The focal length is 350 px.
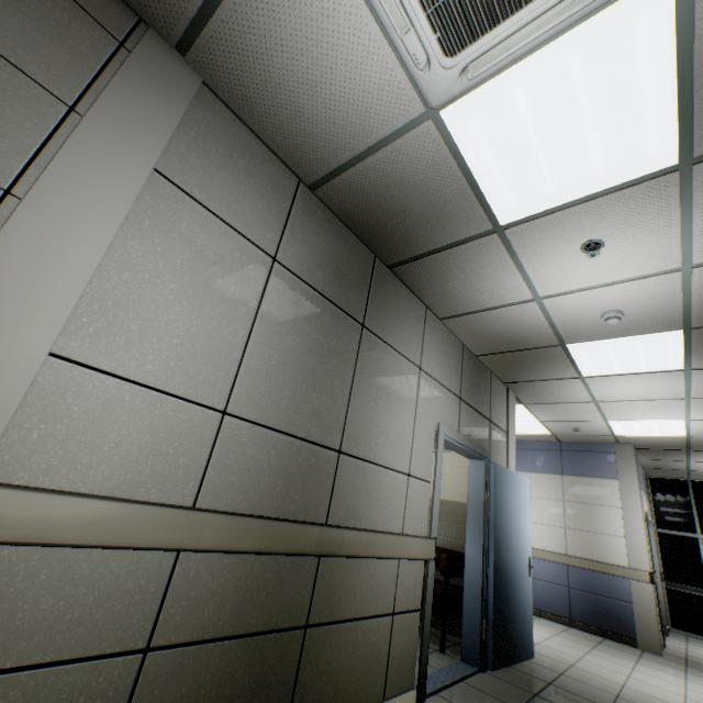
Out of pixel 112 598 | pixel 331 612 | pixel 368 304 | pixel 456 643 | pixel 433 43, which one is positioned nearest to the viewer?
pixel 112 598

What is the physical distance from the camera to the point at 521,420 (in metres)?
6.65

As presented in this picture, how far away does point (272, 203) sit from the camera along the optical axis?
2279 millimetres

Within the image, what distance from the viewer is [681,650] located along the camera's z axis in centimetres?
608

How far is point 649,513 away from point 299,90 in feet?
36.4

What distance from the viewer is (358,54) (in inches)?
68.0

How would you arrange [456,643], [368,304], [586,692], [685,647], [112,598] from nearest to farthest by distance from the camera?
[112,598], [368,304], [586,692], [456,643], [685,647]

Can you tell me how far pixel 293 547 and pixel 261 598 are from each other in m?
0.28

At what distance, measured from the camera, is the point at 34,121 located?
1.39m

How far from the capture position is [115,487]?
4.71 feet

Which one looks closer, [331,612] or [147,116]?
[147,116]

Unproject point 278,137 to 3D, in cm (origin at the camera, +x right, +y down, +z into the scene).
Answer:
(-46, -135, 221)

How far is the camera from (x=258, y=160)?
224 cm

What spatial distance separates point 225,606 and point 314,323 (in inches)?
64.6

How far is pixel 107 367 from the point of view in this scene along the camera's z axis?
1467 mm

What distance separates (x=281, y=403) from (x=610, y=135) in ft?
7.63

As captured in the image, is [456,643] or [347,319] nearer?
[347,319]

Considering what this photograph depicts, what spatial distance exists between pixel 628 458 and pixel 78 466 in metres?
8.44

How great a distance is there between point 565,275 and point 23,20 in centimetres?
347

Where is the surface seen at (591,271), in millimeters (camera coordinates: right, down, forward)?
(1908, -633, 2795)

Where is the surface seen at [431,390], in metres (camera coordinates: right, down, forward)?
(0.80, 0.39, 3.54)

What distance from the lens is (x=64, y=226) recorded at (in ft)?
4.58

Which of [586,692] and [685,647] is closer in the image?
[586,692]
